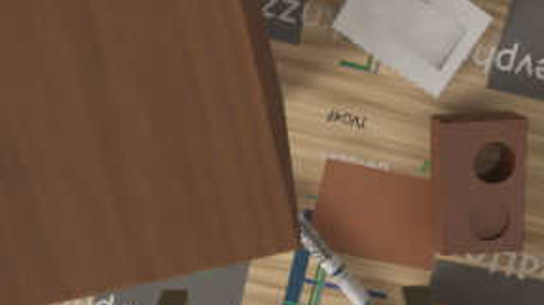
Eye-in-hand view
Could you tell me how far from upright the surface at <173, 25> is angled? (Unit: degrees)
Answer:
90
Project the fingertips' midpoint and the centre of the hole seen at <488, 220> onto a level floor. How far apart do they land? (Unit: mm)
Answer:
120
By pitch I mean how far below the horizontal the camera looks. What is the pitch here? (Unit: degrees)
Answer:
78
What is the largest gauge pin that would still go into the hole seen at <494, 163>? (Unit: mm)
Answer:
22
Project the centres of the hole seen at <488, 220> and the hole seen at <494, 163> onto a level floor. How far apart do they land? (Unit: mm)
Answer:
30
